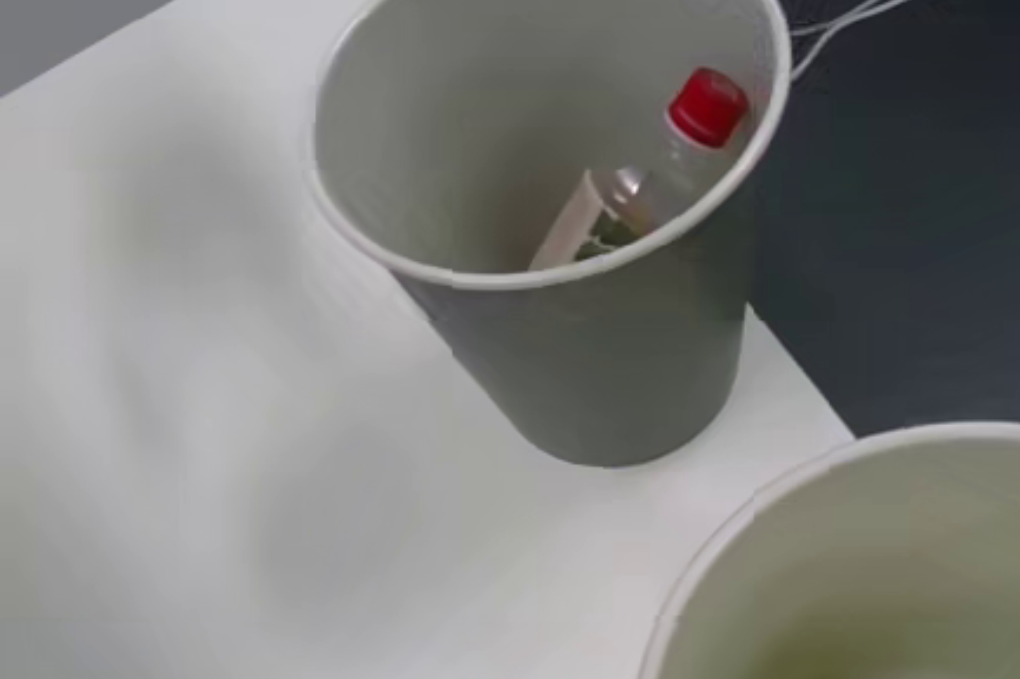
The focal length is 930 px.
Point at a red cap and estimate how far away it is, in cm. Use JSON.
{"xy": [707, 107], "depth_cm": 42.1}
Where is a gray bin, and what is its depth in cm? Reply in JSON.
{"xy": [448, 128], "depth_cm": 49.4}
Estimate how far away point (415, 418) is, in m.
0.60
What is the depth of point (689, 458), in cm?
55.5
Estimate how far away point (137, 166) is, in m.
0.76
